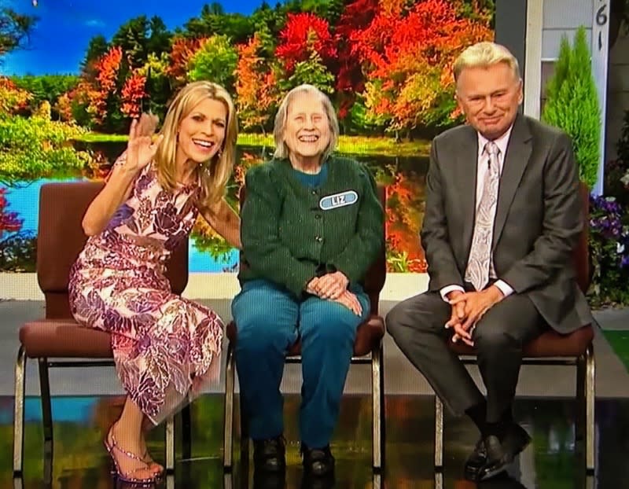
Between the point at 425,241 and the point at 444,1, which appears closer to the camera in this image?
the point at 425,241

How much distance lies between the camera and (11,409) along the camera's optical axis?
405 centimetres

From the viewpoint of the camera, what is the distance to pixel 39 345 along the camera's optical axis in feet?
10.5

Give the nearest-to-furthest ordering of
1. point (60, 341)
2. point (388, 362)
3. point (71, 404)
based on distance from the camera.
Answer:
point (60, 341) < point (71, 404) < point (388, 362)

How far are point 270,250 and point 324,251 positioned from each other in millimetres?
188

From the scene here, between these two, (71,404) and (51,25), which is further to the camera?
(51,25)

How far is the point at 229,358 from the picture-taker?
3330 mm

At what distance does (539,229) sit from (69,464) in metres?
1.72

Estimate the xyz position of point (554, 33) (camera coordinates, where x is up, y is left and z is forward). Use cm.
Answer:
(138, -157, 680)

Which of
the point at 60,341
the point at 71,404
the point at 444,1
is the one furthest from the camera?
the point at 444,1

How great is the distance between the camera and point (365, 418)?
399 centimetres

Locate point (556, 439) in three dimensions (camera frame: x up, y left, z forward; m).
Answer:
(-0.69, -0.86, 3.71)

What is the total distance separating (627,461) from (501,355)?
2.17ft

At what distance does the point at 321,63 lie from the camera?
21.9 feet

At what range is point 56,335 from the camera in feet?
10.5

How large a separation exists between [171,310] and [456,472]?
3.44 ft

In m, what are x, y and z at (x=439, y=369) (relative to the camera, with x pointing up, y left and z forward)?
(-0.39, -0.40, 3.30)

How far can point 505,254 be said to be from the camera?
3.37m

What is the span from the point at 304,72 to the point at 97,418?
3356 millimetres

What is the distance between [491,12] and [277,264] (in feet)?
12.2

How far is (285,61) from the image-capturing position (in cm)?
670

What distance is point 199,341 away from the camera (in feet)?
10.6
